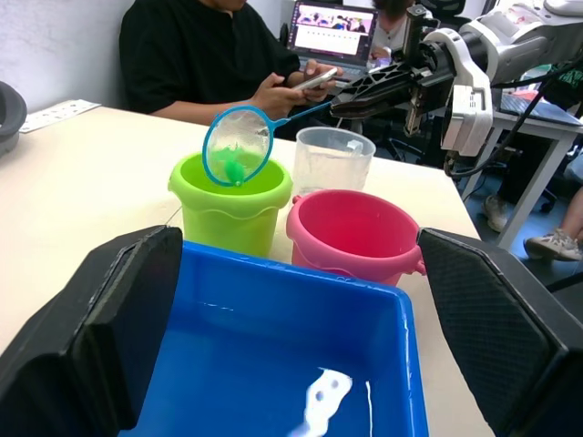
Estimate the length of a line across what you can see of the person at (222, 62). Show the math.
Physical size ≈ 46.2 cm
Edges: (120, 62), (317, 62)
Size in pixels = 317 - 120 = 197 px
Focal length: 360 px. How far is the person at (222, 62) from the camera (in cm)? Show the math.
Depth = focal length × physical size / size in pixels = 360 × 46.2 / 197 = 84.4 cm
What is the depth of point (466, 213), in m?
0.489
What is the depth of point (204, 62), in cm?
88.4
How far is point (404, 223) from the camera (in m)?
0.306
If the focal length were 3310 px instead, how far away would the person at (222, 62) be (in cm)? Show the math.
Depth = focal length × physical size / size in pixels = 3310 × 46.2 / 197 = 776.3 cm
